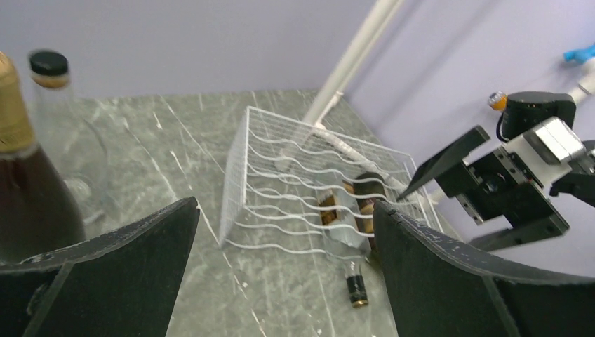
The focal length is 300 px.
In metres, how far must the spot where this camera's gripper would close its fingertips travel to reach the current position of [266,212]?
0.444

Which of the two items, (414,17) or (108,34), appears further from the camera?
(414,17)

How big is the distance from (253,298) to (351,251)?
188 mm

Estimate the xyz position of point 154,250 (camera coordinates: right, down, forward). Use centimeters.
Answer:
(-5.0, 2.8, 10.6)

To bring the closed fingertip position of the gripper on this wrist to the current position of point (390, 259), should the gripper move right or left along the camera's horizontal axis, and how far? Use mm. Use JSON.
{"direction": "right", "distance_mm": 43}

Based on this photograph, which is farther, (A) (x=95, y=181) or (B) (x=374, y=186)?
(B) (x=374, y=186)

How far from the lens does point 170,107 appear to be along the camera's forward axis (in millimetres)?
656

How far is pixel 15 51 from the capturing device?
18.28 inches

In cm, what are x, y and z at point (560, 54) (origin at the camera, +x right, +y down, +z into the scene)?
(55.5, -24.3, 63.0)

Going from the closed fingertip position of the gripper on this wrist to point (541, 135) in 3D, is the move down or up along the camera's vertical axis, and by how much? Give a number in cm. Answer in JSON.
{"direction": "up", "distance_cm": 5.3}

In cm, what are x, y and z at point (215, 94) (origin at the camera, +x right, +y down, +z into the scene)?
(-19.9, -18.7, 74.4)

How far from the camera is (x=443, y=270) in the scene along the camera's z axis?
3.04 inches

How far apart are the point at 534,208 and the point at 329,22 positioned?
2.125 feet

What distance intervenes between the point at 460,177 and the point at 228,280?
1.206ft

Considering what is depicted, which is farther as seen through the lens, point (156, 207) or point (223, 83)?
point (223, 83)

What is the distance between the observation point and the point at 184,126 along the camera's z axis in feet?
2.094

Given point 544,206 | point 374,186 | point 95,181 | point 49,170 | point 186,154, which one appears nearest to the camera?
point 49,170

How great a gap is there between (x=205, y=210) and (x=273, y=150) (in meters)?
0.229

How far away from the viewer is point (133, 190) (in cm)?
50.2

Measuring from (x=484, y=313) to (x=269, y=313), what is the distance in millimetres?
461

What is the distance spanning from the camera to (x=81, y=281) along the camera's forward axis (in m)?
0.070

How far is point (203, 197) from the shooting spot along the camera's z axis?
1.806ft

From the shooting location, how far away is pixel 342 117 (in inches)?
36.59

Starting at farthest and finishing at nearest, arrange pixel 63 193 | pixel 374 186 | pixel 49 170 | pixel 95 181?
pixel 374 186, pixel 95 181, pixel 63 193, pixel 49 170

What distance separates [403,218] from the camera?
11.4 centimetres

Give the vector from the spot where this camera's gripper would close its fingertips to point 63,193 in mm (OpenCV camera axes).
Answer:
(-207, 4, 124)

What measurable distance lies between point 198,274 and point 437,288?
1.461ft
